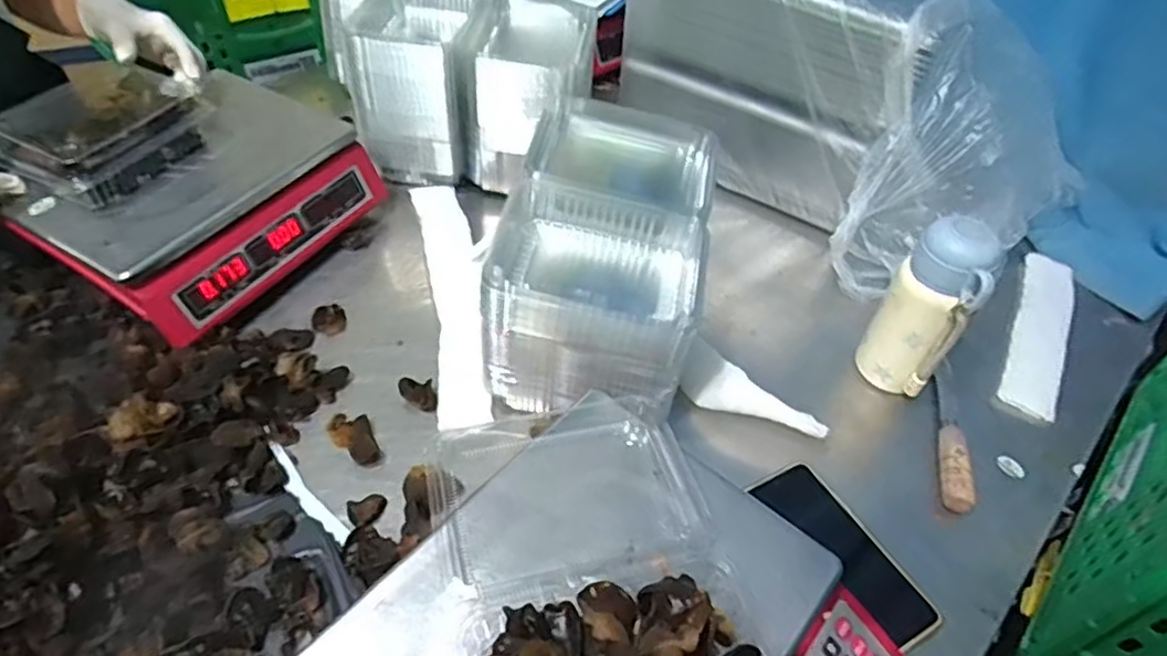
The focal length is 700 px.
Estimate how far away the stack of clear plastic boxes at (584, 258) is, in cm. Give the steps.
Edge pixels: (573, 101), (571, 405)
Actual size ≈ 28.8 cm
Apparent size = √((573 − 571)² + (405 − 101)²) = 304 px
Depth = focal length × actual size ÷ apparent size = 700 × 28.8 ÷ 304 = 66.3 cm
